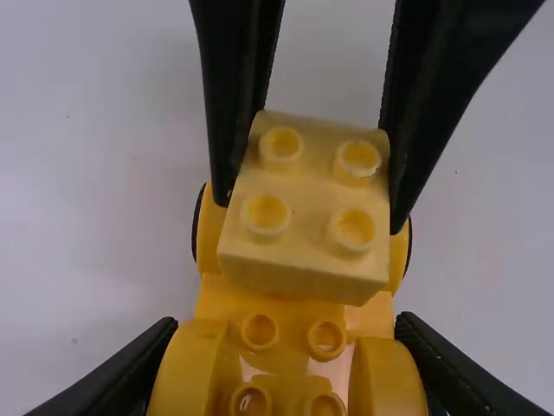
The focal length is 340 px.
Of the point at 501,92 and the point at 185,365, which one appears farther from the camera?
the point at 501,92

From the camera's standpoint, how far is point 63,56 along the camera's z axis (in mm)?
152

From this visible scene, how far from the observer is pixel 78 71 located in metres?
0.15

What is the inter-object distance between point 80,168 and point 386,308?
11.7 cm

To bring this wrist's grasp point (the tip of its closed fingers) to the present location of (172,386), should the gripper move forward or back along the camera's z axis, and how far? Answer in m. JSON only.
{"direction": "back", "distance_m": 0.031}

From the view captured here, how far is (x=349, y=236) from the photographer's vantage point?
7.3 cm

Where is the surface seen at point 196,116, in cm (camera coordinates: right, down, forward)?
(-3.7, -4.0, 14.2)

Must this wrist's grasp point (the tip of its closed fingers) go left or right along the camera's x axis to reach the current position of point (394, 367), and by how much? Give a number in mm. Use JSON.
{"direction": "right", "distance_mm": 22}

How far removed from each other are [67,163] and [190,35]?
8.8 centimetres

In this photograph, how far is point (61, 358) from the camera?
94mm

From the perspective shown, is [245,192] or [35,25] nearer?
[245,192]

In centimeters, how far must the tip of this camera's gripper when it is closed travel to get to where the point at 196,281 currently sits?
3.4

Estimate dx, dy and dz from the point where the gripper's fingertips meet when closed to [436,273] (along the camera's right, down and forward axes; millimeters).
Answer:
(52, -13, 22)

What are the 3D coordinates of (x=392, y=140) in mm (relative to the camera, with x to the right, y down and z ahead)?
(25, -17, 79)

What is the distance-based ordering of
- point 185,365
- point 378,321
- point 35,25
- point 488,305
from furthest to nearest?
1. point 35,25
2. point 488,305
3. point 378,321
4. point 185,365

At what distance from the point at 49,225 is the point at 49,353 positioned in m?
0.04

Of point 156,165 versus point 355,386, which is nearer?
point 355,386

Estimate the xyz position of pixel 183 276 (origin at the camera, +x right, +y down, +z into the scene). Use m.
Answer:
(-0.033, 0.021, 0.108)

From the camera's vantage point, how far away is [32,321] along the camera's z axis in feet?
0.32

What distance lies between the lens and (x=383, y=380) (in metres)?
0.07

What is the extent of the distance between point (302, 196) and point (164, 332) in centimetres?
4.7

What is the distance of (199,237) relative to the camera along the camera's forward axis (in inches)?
3.69

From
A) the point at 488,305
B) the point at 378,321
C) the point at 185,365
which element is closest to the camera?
the point at 185,365

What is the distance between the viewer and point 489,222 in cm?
12.9

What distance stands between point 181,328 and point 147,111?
9.7cm

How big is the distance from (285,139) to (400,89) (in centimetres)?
2.9

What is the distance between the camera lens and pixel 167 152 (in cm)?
13.1
